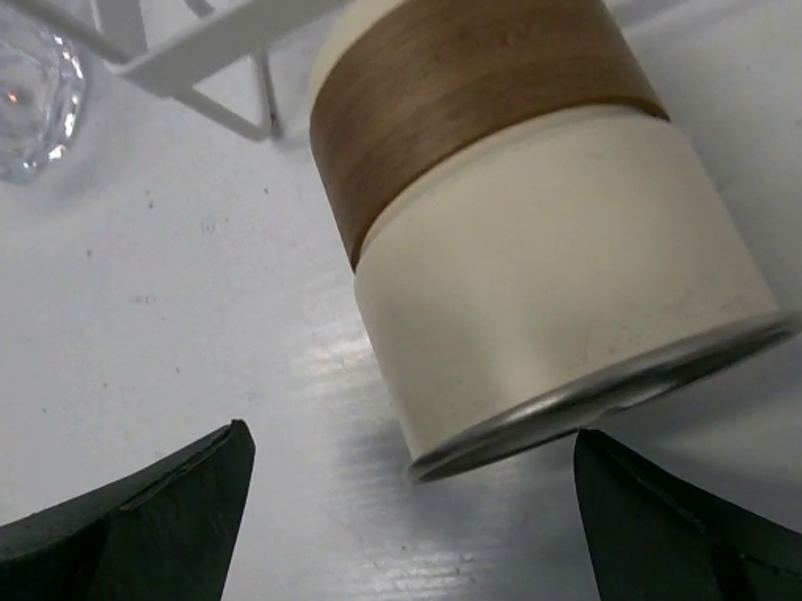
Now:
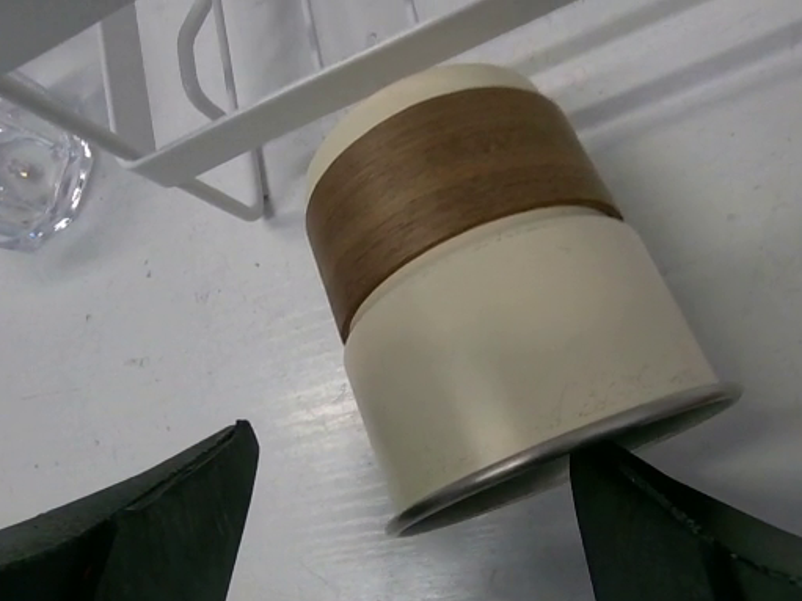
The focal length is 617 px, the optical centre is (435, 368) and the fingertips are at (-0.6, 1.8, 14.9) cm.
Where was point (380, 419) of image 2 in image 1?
[393, 359]
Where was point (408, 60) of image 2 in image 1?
out of view
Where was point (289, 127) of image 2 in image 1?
[289, 27]
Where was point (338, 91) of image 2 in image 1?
out of view
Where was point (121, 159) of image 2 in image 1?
[109, 63]
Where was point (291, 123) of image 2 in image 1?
[290, 22]
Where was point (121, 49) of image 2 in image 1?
out of view
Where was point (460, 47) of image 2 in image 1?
out of view
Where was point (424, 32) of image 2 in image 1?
out of view
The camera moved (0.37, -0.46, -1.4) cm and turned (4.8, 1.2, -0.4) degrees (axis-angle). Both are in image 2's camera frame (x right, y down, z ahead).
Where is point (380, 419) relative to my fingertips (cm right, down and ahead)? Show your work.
In image 1: (393, 359)
Lens distortion: small
Corrected for the turn = (393, 359) rotated by (-4.8, -1.2, 0.4) degrees = (380, 410)
Parallax in y = 410 - 419 = -9 px, too small to triangulate
Estimated depth ≈ 11.8 cm
Right of the camera = (x - centre x) × depth / focal length = (380 - 435) × 11.8 / 617 = -1.1 cm
Down from the camera = (y - centre y) × depth / focal length = (419 - 368) × 11.8 / 617 = 1.0 cm
From the fingertips = (right, down, depth) - fingertips = (-1.1, 1.0, 11.8) - (-0.6, 1.8, 14.9) = (-0.5, -0.8, -3.1) cm
Between the fingers? no
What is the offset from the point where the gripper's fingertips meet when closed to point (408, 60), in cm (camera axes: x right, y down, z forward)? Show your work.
In image 1: out of view, so can't triangulate
Estimated depth ≈ 14.0 cm
Right of the camera = (x - centre x) × depth / focal length = (408 - 435) × 14.0 / 617 = -0.6 cm
Down from the camera = (y - centre y) × depth / focal length = (60 - 368) × 14.0 / 617 = -7.0 cm
From the fingertips = (right, down, depth) - fingertips = (-0.6, -7.0, 14.0) - (-0.6, 1.8, 14.9) = (0.0, -8.8, -0.9) cm
Between the fingers? no
